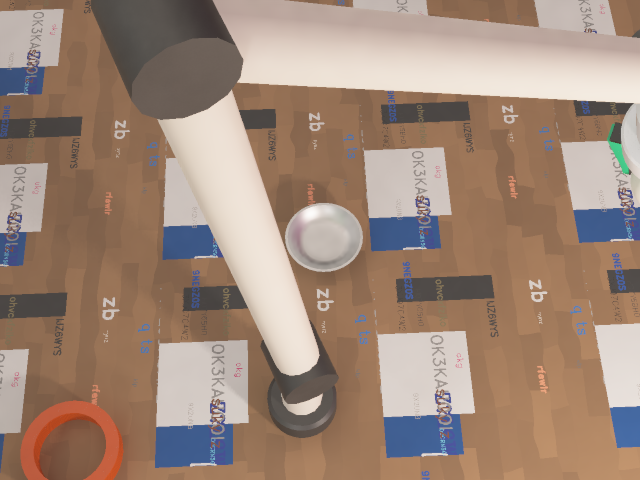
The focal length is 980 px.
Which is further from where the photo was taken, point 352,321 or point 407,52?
point 352,321

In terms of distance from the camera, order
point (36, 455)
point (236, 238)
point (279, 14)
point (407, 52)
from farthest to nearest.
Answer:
point (36, 455) > point (236, 238) > point (407, 52) > point (279, 14)

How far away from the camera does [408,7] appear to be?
4.347 feet

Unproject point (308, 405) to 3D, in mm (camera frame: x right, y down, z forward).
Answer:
(-12, 170, 1003)

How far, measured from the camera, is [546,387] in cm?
107.5

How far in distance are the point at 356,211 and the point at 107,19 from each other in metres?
0.735

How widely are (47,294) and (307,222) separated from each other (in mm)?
315

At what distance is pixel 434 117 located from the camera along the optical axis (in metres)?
1.242

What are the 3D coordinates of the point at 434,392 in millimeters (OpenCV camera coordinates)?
(126, 168, 1074)

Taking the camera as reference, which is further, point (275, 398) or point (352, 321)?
point (352, 321)

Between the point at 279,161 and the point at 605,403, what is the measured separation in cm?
47.9

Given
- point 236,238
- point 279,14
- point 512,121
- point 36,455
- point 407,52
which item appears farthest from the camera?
point 512,121

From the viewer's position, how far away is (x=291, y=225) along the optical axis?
115.1 cm

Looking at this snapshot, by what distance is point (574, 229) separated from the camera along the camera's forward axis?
1.166 meters

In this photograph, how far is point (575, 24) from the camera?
1309 mm

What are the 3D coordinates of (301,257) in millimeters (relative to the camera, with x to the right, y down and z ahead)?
(-22, 20, 1141)

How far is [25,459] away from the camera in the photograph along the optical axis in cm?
101.9

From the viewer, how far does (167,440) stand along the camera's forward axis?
1.051 metres

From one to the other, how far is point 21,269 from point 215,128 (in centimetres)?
69.8

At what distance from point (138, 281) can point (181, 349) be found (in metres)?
0.101

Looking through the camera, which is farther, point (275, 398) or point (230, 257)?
point (275, 398)

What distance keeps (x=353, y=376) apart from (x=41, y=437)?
0.342 m

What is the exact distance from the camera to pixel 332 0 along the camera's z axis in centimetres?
133.2
